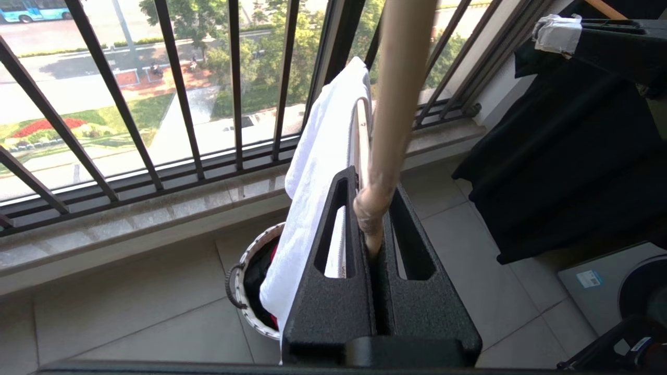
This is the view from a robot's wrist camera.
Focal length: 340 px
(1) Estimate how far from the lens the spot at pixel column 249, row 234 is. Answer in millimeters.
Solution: 1182
